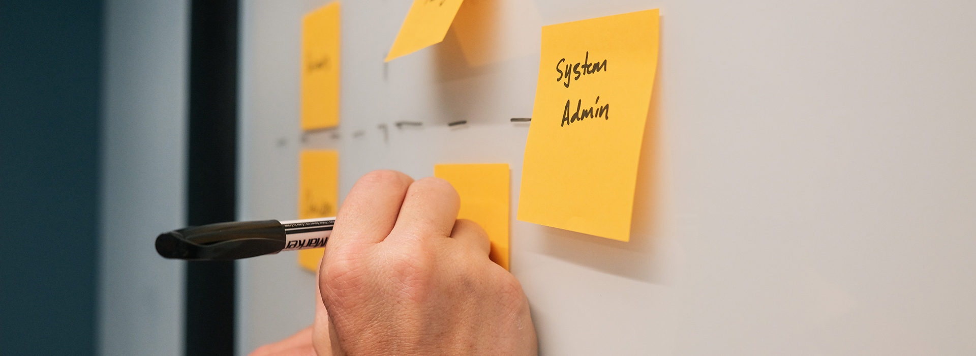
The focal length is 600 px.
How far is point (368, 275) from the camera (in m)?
0.20
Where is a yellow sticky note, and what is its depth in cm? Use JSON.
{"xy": [588, 123], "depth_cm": 21.0}
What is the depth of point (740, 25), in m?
0.18
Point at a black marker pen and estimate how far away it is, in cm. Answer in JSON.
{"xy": [244, 239], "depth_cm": 23.2}
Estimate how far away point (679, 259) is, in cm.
19.5
